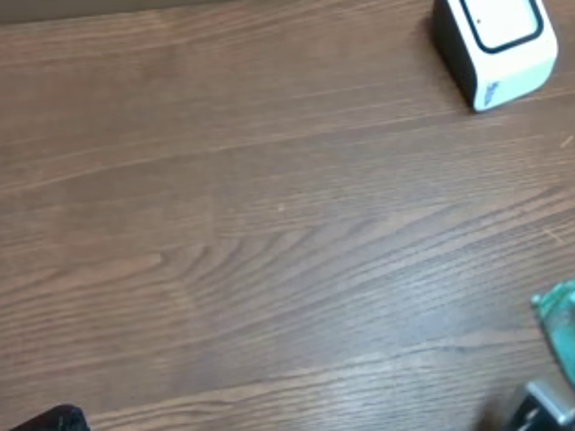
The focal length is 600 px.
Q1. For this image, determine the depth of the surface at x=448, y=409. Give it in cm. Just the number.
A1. 47.7

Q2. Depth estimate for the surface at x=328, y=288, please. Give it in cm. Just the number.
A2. 52.1

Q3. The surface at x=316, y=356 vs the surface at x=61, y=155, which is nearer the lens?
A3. surface at x=316, y=356

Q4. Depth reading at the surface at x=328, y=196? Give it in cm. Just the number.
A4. 55.1

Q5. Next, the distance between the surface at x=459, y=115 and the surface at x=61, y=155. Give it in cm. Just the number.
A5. 37.0

